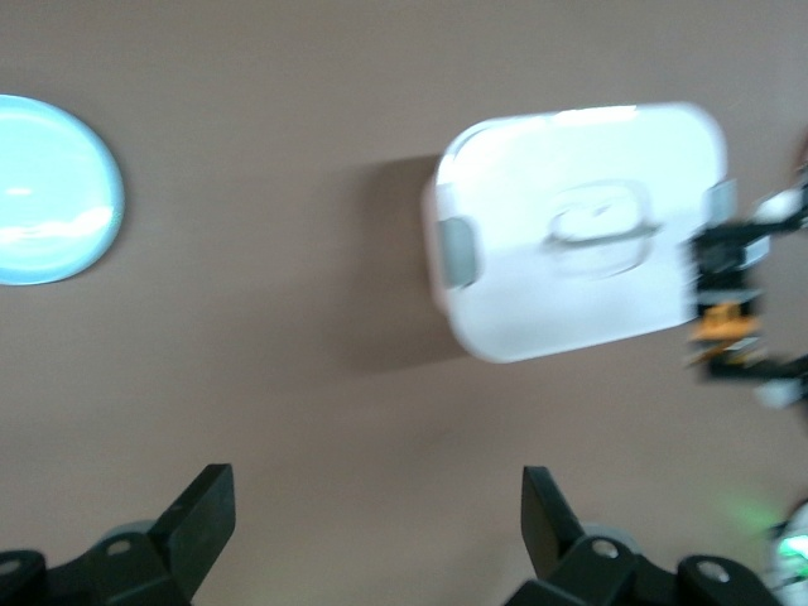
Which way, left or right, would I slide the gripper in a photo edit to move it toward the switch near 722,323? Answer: Right
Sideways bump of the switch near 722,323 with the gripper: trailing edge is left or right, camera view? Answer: Left
